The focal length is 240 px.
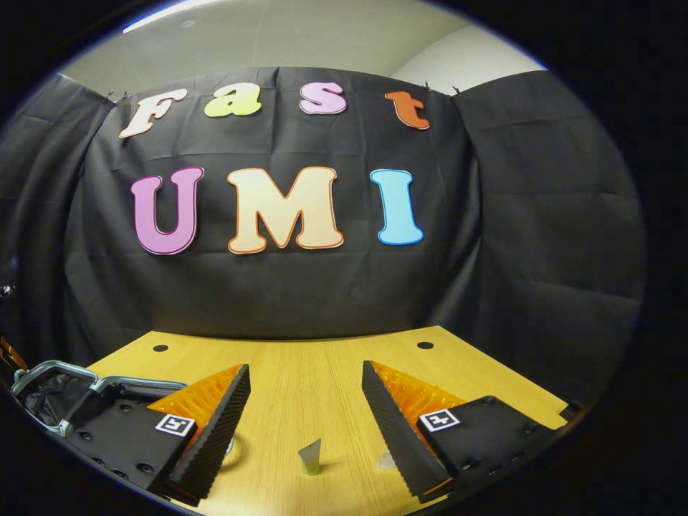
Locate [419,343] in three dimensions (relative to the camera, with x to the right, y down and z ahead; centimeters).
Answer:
(27.5, 33.2, 72.8)

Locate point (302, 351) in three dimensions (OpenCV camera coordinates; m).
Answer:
(-0.122, 0.331, 0.657)

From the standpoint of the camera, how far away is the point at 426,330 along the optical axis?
0.84 meters

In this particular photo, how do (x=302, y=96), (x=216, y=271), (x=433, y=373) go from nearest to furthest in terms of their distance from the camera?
1. (x=433, y=373)
2. (x=216, y=271)
3. (x=302, y=96)

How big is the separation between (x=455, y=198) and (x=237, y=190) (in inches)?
33.00

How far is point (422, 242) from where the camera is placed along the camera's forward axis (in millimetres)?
824

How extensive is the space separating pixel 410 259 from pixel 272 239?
0.48m

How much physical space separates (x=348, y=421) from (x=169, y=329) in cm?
69.1

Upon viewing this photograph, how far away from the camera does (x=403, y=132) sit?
826 mm

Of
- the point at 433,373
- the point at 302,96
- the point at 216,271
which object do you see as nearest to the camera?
the point at 433,373

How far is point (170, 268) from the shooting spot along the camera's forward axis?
1.922 ft

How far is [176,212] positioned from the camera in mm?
586

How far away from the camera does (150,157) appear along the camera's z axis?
55.1 cm

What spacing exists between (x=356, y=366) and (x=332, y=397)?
0.16 m

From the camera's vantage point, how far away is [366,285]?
0.77 metres

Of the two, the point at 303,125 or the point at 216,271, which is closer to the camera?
the point at 216,271

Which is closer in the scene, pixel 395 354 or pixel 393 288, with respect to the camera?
pixel 395 354

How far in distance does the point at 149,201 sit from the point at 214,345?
0.61 metres

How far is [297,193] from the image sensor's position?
0.71 m

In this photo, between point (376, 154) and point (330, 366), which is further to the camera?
point (376, 154)

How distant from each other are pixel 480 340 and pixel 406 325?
0.43 m

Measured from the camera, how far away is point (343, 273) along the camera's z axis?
2.447 feet

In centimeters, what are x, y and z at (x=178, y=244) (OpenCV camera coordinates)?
(-50.9, -5.2, 58.0)
